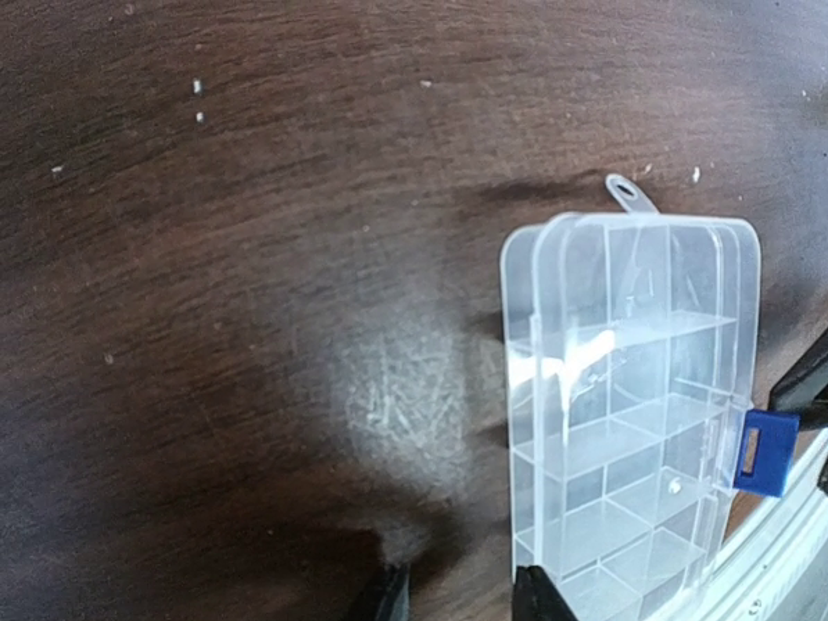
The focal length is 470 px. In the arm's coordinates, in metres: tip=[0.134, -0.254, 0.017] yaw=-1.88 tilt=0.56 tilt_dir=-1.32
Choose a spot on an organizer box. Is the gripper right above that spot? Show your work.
Organizer box: pixel (631, 401)
Spot straight below the gripper: (439, 562)
Offset right in the picture ≈ 0.047 m
Offset up in the picture ≈ 0.037 m
Picture right, in the arm's axes = (cos(yaw), sin(yaw)) = (cos(-1.88), sin(-1.88)) = (-0.304, -0.953)
Picture up, in the arm's axes = (-sin(yaw), cos(yaw)) = (0.953, -0.304)
Move = offset right × picture right + offset up × picture up = 0.047 × (-0.304, -0.953) + 0.037 × (0.953, -0.304) = (0.021, -0.056) m
Target = tip + move = (0.134, -0.254) + (0.021, -0.056) = (0.155, -0.310) m
Distance to move = √(0.021² + (-0.056)²) = 0.060 m
Lined up (within 0.02 m)? 0.060 ≥ 0.02, so no
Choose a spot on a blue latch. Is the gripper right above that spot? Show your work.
Blue latch: pixel (763, 453)
Spot straight below the gripper: (439, 562)
Offset right in the picture ≈ 0.082 m
Offset up in the picture ≈ 0.021 m
Picture right, in the arm's axes = (cos(yaw), sin(yaw)) = (cos(-1.88), sin(-1.88)) = (-0.304, -0.953)
Picture up, in the arm's axes = (-sin(yaw), cos(yaw)) = (0.953, -0.304)
Move = offset right × picture right + offset up × picture up = 0.082 × (-0.304, -0.953) + 0.021 × (0.953, -0.304) = (-0.005, -0.085) m
Target = tip + move = (0.134, -0.254) + (-0.005, -0.085) = (0.129, -0.339) m
Distance to move = √((-0.005)² + (-0.085)²) = 0.085 m
Lined up (within 0.02 m)? 0.085 ≥ 0.02, so no
